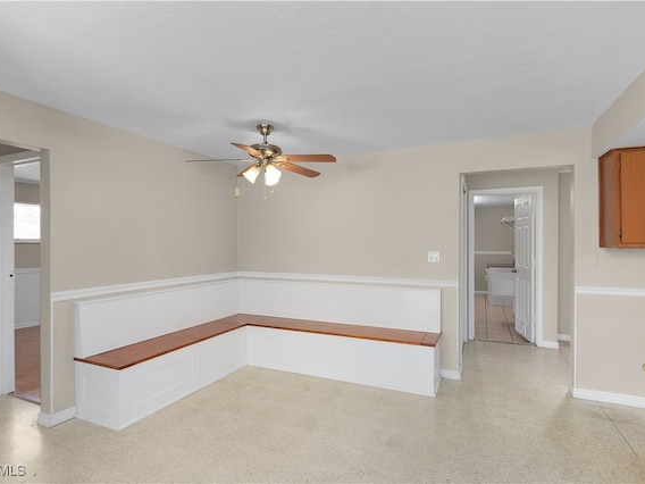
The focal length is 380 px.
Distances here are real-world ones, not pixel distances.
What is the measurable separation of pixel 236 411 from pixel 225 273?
1978 mm

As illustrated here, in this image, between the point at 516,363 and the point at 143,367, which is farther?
the point at 516,363

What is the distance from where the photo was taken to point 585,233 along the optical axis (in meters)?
3.35

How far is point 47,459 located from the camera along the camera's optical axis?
2.33 metres

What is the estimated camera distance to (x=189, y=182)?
13.5ft

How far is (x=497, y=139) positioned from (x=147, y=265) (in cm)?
360

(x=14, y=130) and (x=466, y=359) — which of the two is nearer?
(x=14, y=130)

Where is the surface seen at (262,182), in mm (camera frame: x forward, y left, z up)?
(4751, 758, 755)

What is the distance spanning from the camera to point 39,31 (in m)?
1.76

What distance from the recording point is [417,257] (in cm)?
403

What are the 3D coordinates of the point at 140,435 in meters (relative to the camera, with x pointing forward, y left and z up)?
(2.64, 1.30, -1.38)

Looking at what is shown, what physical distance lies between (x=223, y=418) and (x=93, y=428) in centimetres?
93

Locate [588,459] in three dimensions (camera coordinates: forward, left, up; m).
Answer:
(2.43, -1.68, -1.37)

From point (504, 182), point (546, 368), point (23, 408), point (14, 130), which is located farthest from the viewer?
point (504, 182)

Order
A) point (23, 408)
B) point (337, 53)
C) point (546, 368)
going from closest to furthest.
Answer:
point (337, 53)
point (23, 408)
point (546, 368)

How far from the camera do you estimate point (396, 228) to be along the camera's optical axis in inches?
162

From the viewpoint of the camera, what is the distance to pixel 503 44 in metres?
1.95

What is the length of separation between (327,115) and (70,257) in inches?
91.0

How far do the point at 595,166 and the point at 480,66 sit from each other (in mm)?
1862

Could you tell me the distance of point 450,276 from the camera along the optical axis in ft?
12.8

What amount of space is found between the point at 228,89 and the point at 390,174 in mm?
2154

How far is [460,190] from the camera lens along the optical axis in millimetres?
3854
